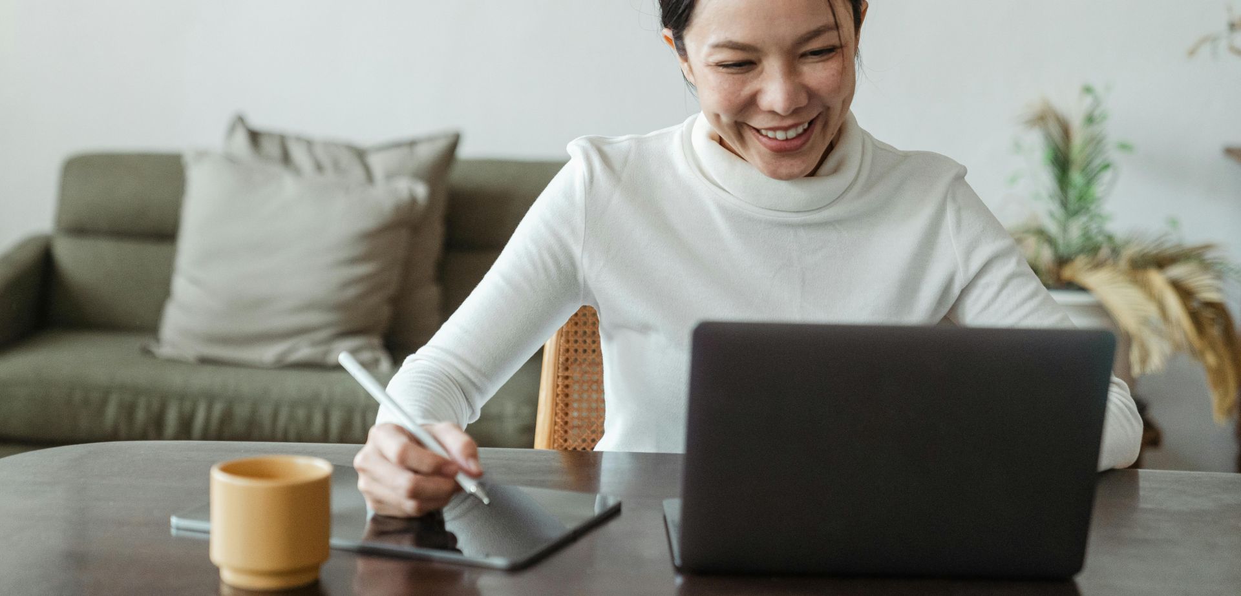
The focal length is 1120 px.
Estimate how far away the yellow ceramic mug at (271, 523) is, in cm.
65.1
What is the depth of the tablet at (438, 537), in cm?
77.8
